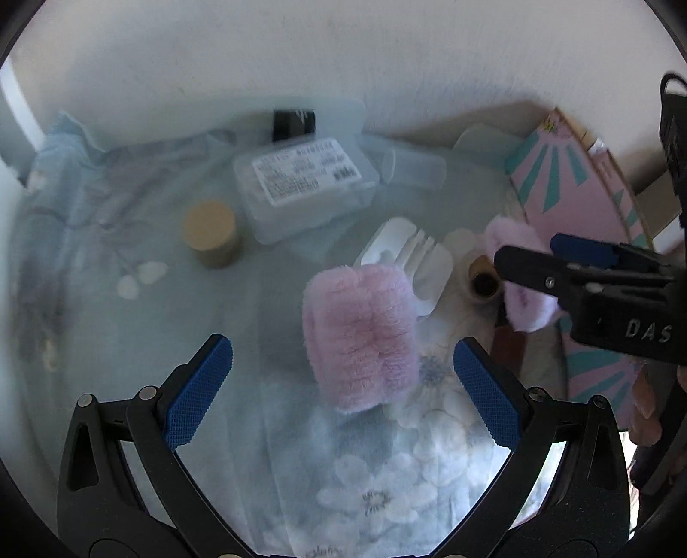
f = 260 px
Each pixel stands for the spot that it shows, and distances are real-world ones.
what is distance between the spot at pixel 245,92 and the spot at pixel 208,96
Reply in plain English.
About 2.7cm.
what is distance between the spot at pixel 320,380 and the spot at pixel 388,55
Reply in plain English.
About 19.8cm.
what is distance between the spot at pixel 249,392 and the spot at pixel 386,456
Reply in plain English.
About 7.6cm.
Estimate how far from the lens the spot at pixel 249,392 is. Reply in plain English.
I'd estimate 11.0cm.
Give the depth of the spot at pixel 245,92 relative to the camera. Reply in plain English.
The camera is 14.0cm from the spot at pixel 245,92.
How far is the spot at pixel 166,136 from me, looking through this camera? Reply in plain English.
14.9cm, roughly.
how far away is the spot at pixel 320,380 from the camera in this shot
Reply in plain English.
11.9cm, roughly.
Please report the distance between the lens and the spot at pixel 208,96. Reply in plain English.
Its depth is about 13.4cm.
